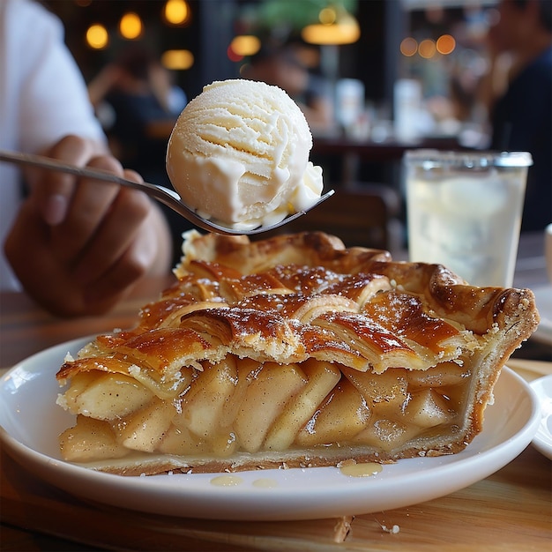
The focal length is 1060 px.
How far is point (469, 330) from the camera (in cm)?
30.7
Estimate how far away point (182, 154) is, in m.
0.31
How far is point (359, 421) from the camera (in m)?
0.30
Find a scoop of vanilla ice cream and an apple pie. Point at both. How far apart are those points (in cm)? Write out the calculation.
Scoop of vanilla ice cream: at (242, 155), depth ≈ 31.3 cm
Apple pie: at (293, 361), depth ≈ 29.8 cm
Difference across the image ≈ 6.1 cm
Depth difference = 31.3 − 29.8 = 1.5 cm
Straight-line distance = √(difference across the image² + depth difference²) = √(6.1² + 1.5²) = 6.3 cm
